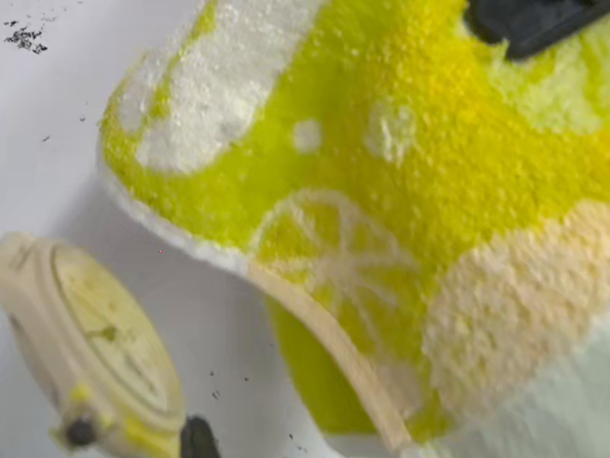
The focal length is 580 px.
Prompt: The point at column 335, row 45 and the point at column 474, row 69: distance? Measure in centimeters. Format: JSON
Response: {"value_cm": 2.6}

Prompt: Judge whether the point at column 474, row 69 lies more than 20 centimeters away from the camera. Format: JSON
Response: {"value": false}

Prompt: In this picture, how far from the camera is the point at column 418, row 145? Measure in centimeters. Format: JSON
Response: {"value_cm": 11.9}

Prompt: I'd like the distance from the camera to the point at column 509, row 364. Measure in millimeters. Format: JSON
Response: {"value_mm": 119}

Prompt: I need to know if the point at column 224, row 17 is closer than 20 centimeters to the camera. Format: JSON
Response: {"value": true}

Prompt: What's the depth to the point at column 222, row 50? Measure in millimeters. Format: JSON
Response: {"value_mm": 126}

